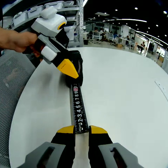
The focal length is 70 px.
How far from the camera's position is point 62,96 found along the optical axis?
0.180 m

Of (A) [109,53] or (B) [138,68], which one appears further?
(A) [109,53]

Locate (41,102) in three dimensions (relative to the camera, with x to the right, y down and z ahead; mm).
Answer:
(-107, 45, 162)

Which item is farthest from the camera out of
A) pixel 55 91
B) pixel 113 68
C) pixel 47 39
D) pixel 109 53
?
pixel 109 53

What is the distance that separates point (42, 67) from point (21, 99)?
7.06 inches

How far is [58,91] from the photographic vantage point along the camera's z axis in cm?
19.2

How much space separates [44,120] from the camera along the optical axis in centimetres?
12.7

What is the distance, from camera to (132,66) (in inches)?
13.00

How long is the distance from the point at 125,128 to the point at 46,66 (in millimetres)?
363

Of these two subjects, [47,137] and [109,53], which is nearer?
[47,137]

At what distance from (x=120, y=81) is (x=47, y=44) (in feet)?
0.781

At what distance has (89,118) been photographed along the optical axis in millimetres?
139

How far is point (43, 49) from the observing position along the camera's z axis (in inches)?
5.16

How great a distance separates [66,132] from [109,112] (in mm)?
108

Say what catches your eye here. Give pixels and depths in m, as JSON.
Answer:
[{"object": "blade", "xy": [78, 109], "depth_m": 0.131}]

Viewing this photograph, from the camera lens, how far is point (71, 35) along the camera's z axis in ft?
3.224

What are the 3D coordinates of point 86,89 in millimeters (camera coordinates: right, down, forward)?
(6, 15, 197)

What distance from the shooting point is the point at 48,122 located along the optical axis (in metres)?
0.126
